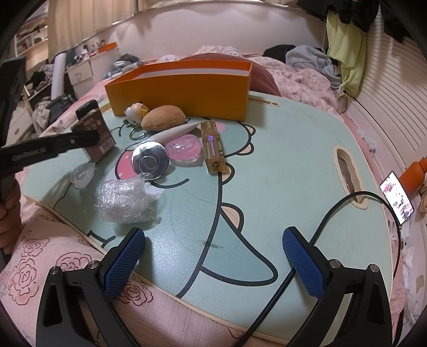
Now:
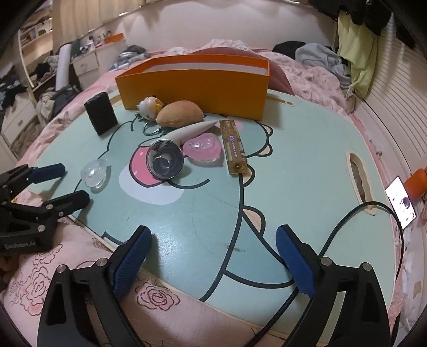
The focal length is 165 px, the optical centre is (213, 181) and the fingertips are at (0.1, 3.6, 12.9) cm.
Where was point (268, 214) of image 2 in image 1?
[247, 211]
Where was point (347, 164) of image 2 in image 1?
[334, 159]
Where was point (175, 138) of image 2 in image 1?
[158, 140]
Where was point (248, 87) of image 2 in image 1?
[228, 88]
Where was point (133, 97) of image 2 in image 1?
[121, 104]
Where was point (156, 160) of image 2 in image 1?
[141, 162]
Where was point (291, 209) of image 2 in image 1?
[273, 204]
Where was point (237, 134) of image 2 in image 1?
[217, 134]
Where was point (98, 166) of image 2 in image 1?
[87, 169]
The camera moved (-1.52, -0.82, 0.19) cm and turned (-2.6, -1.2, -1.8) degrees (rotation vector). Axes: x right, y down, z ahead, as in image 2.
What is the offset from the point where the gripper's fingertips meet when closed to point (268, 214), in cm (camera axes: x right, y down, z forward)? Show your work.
Match in image 1: (247, 211)
Lens distortion: too large to triangulate
Estimated depth ≈ 12.6 cm
Right of the camera ≈ 4.5 cm
Down from the camera ≈ 2.6 cm
Offset = (right, down, depth) − fingertips = (4.5, 2.6, 12.6) − (0.1, 3.6, 12.9) = (4.4, -1.0, -0.3) cm
If I closed now, would that point be between the fingertips? maybe
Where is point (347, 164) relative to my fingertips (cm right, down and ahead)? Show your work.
Match in image 1: (334, 159)
Lens distortion: too large to triangulate
Estimated depth ≈ 16.1 cm
Right of the camera ≈ 17.5 cm
Down from the camera ≈ -2.3 cm
Offset = (right, down, depth) − fingertips = (17.5, -2.3, 16.1) − (0.1, 3.6, 12.9) = (17.4, -5.9, 3.2) cm
If I closed now, would that point be between the fingertips? no
